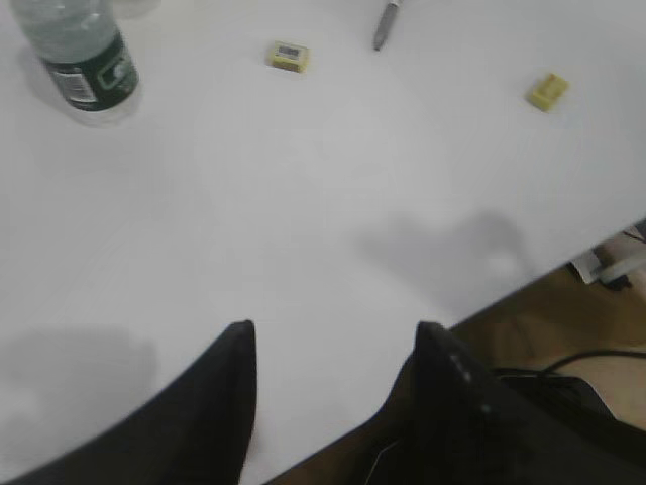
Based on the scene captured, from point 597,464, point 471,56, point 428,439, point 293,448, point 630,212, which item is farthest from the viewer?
point 471,56

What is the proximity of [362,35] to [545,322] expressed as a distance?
0.898 meters

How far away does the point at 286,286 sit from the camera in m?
0.359

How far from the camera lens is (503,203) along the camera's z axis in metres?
0.396

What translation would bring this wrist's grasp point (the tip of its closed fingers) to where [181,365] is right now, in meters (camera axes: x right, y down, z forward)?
(-0.098, 0.059, 0.213)

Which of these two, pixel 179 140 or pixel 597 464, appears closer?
pixel 597 464

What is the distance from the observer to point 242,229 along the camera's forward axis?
37.7 cm

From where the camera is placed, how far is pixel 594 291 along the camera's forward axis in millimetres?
1157

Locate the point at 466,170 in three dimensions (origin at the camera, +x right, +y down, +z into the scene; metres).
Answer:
(0.117, -0.044, 0.407)

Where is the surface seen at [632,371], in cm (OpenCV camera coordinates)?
(66.7, 31.7, 108.1)

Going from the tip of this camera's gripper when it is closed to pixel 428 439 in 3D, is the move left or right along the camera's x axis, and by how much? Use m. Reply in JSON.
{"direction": "right", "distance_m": 0.019}

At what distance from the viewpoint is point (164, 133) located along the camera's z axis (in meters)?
0.409

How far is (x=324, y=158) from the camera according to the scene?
406 mm

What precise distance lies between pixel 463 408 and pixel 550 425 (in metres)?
0.013

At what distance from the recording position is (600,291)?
1157mm

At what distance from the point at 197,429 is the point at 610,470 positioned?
0.184ft

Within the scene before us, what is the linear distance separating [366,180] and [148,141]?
0.180 m

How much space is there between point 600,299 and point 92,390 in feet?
3.740

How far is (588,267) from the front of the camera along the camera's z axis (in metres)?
1.141

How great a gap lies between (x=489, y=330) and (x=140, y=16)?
0.947 m

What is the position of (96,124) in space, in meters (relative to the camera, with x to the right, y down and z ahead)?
(-0.183, -0.080, 0.404)

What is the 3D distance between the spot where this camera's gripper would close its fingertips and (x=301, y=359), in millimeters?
226

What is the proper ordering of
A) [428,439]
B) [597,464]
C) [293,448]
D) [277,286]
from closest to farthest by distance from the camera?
[597,464] → [428,439] → [293,448] → [277,286]

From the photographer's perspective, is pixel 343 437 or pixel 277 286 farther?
pixel 277 286

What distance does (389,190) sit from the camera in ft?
1.299

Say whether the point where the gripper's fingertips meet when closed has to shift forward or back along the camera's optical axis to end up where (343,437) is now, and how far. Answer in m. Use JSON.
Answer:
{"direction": "forward", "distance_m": 0.201}
